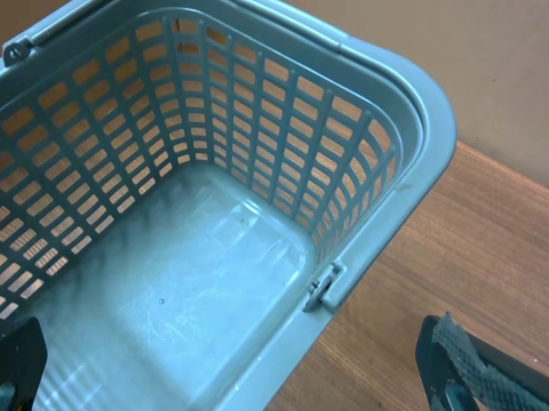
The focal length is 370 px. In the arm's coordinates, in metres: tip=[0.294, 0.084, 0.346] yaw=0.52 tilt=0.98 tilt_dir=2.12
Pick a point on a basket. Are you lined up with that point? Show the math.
Basket: at (152, 192)
Going straight down, the gripper lands at: (237, 372)
Offset right in the picture: about -0.118 m
Offset up in the picture: about 0.244 m
Picture right, in the arm's axes = (cos(yaw), sin(yaw)) = (cos(0.52), sin(0.52)) = (0.868, 0.497)
Picture up, in the arm's axes = (-sin(yaw), cos(yaw)) = (-0.497, 0.868)
Move = offset right * picture right + offset up * picture up = -0.118 * (0.868, 0.497) + 0.244 * (-0.497, 0.868) = (-0.224, 0.153) m
Goal = tip + move = (0.294, 0.084) + (-0.224, 0.153) = (0.070, 0.237) m
Distance to move = sqrt((-0.224)^2 + 0.153^2) = 0.271 m
Lined up (within 0.02 m)? 0.271 >= 0.02, so no
